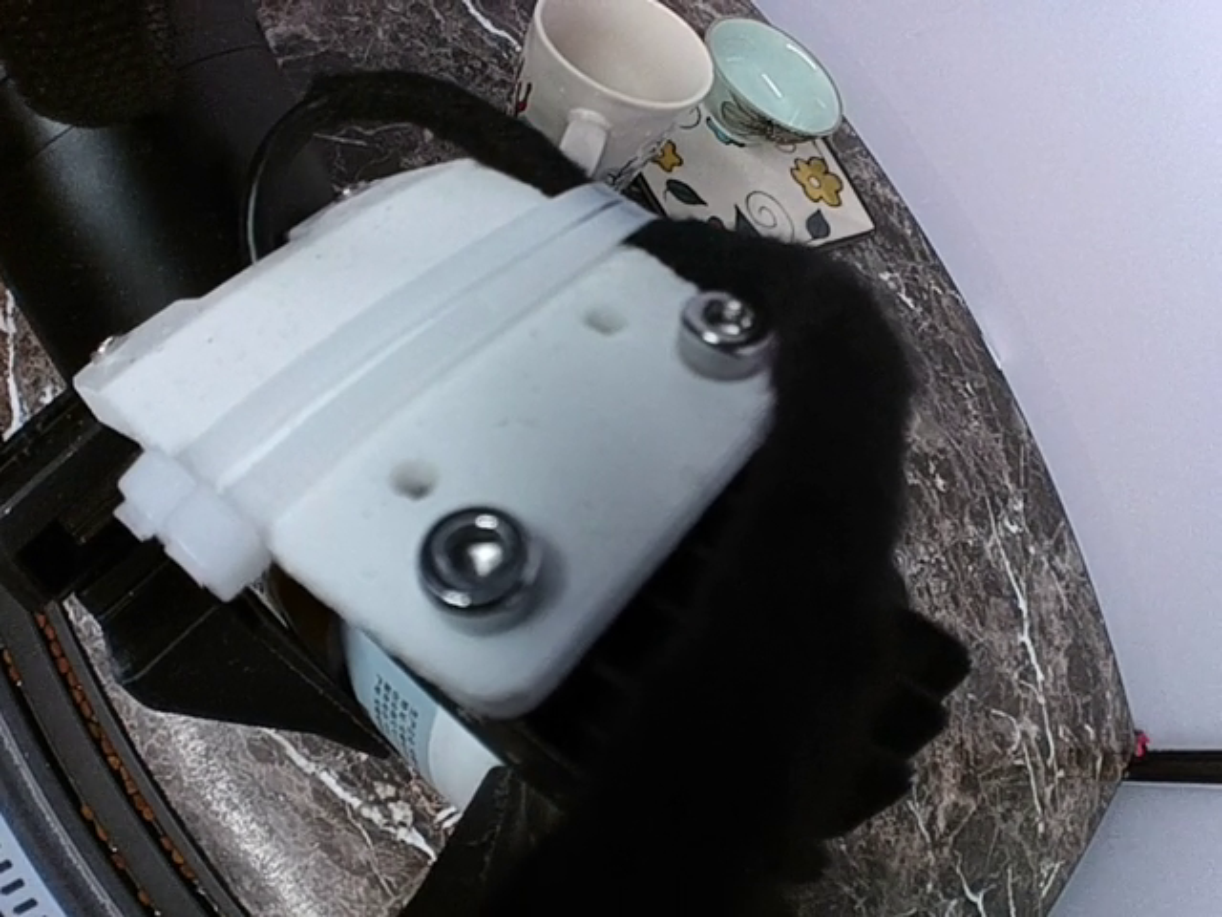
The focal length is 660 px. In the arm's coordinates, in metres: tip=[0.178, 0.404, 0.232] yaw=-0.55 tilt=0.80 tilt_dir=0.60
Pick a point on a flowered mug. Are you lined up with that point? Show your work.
Flowered mug: pixel (613, 71)
Where the gripper would land, going straight down: (419, 684)
Gap right in the image ≈ 0.064 m
Gap up in the image ≈ 0.305 m
Image right, in the arm's axes = (cos(yaw), sin(yaw)) = (cos(-0.55), sin(-0.55)) = (0.853, -0.523)
Image up, in the arm's axes = (-sin(yaw), cos(yaw)) = (0.523, 0.853)
Move = gap right × image right + gap up × image up = 0.064 × (0.853, -0.523) + 0.305 × (0.523, 0.853) = (0.214, 0.227) m
New position = tip + move = (0.178, 0.404) + (0.214, 0.227) = (0.392, 0.631) m
Length of the move = √(0.214² + 0.227²) = 0.312 m
Lined up (within 0.02 m)? 0.312 ≥ 0.02, so no
